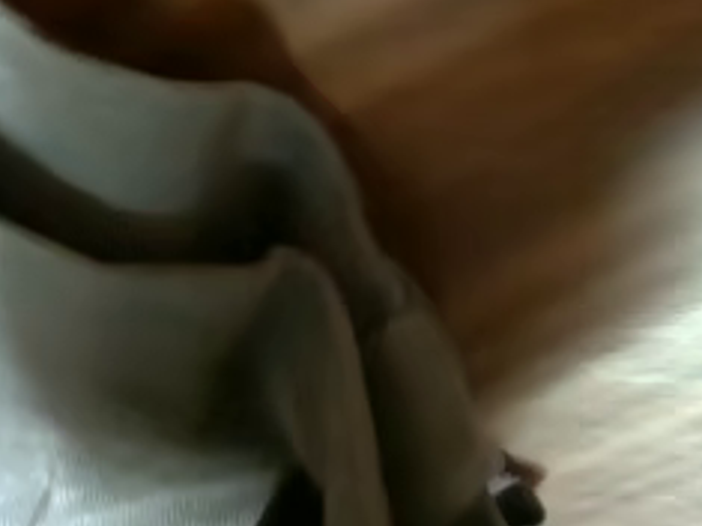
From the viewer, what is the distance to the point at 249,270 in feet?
0.28

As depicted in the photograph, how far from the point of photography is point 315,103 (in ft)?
0.26

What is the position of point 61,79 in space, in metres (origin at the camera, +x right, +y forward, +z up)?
(-0.024, 0.080, 0.015)

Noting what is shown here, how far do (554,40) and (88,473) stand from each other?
0.217 ft

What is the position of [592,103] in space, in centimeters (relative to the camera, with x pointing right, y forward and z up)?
(1.9, 7.4, 1.2)

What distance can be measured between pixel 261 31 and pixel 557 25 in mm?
23

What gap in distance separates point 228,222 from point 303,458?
0.075ft

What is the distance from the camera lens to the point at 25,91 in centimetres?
8.2

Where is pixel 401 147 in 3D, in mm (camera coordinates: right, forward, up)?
(4, 80, 10)

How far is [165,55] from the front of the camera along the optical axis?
0.08 meters

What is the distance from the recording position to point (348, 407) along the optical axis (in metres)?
0.09

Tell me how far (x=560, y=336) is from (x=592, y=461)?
0.02 m

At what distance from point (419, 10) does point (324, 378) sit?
33 mm

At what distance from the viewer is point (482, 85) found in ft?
0.25

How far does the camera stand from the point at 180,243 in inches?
3.46

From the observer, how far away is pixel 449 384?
0.293ft

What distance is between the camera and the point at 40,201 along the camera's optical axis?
88 mm
